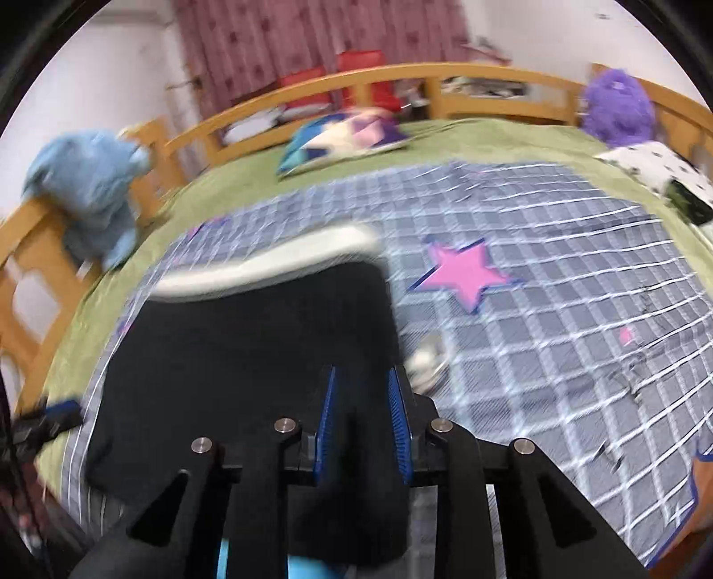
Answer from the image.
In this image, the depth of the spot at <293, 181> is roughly 0.627 m.
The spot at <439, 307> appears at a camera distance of 0.266 m.
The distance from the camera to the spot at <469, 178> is 0.448 m.
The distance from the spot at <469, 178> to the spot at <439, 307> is 0.321 m.
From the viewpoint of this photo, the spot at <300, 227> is 0.414 m away.
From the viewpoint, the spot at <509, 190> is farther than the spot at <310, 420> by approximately 0.325 m.
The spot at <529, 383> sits 0.189 m from the camera.
